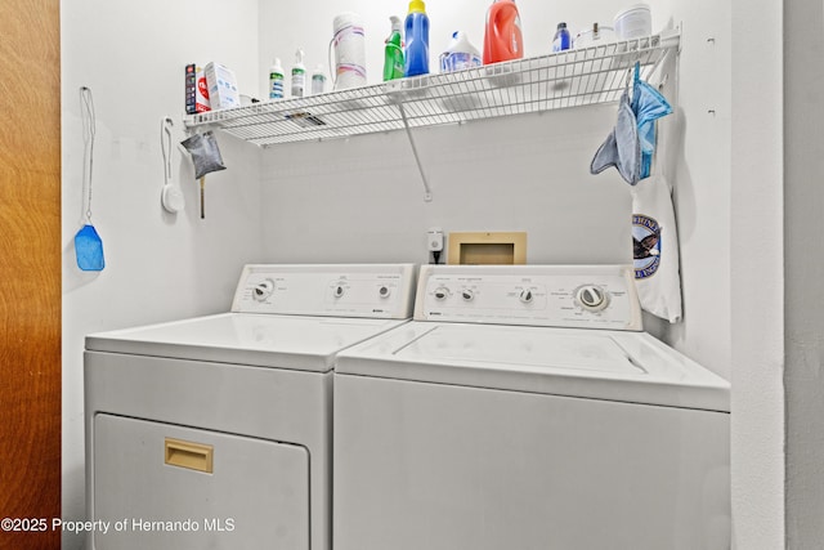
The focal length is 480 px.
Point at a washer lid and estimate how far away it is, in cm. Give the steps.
Pixel: (541, 363)
Opposite edges: (344, 352), (726, 383)
Span in the image = sqrt((726 - 344)**2 + (383 - 352)**2) = 383 px
Actual span ~ 74.5 cm
Distance from the camera = focal length * actual span / span in the image = 480 * 74.5 / 383 = 93.4 cm
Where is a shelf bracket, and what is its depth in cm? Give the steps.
Pixel: (415, 153)
Opposite edges: (399, 101), (430, 201)
Span in the image = sqrt((430 - 399)**2 + (201 - 101)**2) = 105 px
Actual span ~ 36.8 cm
Distance from the camera = focal length * actual span / span in the image = 480 * 36.8 / 105 = 168.2 cm
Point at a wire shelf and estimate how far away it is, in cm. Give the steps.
Pixel: (447, 95)
Opposite edges: (192, 130), (675, 49)
Span in the image = sqrt((675 - 192)**2 + (130 - 49)**2) = 490 px
Actual span ~ 149.7 cm
Distance from the camera = focal length * actual span / span in the image = 480 * 149.7 / 490 = 146.6 cm
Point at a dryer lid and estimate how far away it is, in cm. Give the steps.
Pixel: (246, 339)
Opposite edges: (86, 341), (403, 321)
Span in the image = sqrt((403 - 86)**2 + (341 - 321)**2) = 318 px
Actual span ~ 75.2 cm
Distance from the camera = focal length * actual span / span in the image = 480 * 75.2 / 318 = 113.5 cm
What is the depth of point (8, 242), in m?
1.114
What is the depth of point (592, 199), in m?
1.511
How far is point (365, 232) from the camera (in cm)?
178.0
